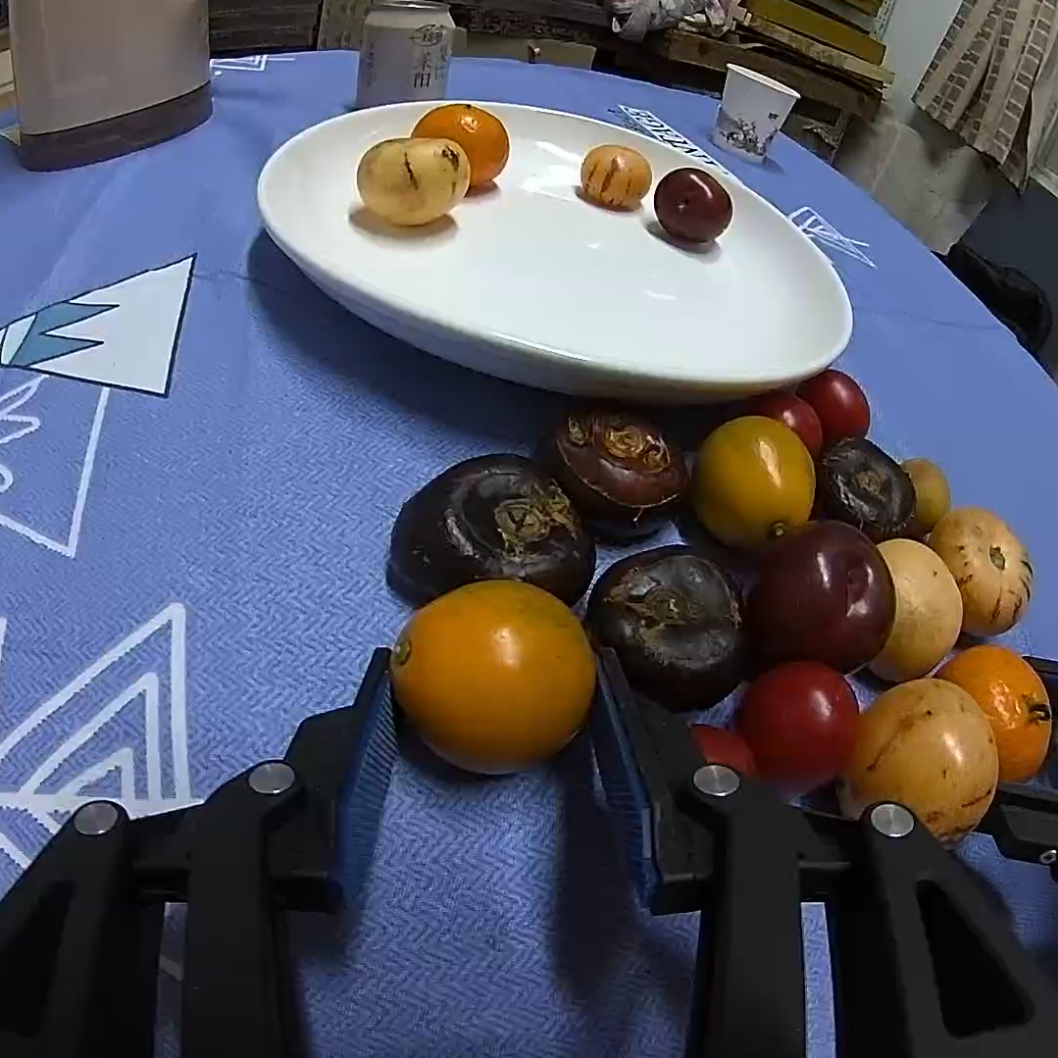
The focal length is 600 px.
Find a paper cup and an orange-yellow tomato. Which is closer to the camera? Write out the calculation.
Paper cup: pixel (756, 113), depth ≈ 41.8 cm
Orange-yellow tomato: pixel (494, 675), depth ≈ 9.9 cm
Compare the depths: 9.9 < 41.8
Closer: orange-yellow tomato
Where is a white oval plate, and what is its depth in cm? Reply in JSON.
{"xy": [592, 317], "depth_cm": 21.7}
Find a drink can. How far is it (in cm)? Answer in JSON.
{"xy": [408, 52], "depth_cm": 31.3}
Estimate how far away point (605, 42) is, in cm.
109.1
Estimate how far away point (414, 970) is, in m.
0.092
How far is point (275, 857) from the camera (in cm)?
6.5
